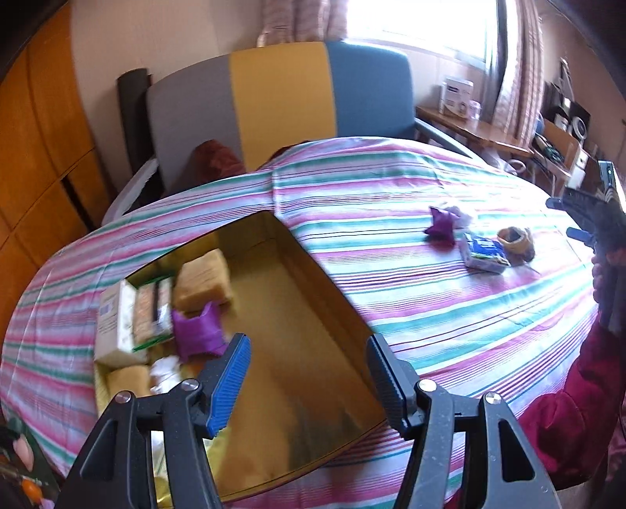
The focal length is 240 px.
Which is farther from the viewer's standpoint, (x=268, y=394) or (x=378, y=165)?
(x=378, y=165)

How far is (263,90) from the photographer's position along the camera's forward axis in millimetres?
690

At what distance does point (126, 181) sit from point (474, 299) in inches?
60.13

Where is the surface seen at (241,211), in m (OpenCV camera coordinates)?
(-0.116, -0.106, 0.395)

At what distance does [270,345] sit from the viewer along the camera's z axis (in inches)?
9.30

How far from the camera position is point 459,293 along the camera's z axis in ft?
0.855

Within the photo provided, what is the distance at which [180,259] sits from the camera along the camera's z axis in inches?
11.09

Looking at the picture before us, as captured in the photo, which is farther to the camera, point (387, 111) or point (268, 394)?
point (387, 111)

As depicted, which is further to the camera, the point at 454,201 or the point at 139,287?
the point at 454,201

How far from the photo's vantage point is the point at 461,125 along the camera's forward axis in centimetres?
78.3

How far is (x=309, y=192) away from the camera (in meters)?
0.415

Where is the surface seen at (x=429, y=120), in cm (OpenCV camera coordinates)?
(61.3, -76.9, 91.6)

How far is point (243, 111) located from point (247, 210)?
24.21 inches

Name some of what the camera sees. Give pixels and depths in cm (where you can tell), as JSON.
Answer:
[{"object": "purple packet", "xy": [198, 331], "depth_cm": 20.5}, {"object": "red sleeve", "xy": [575, 415]}, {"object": "gold tray", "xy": [337, 308], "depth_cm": 23.1}]

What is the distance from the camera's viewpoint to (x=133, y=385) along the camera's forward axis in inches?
6.77

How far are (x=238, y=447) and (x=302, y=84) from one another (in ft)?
3.297

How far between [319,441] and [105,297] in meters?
0.291

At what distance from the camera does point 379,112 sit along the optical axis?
0.783 m
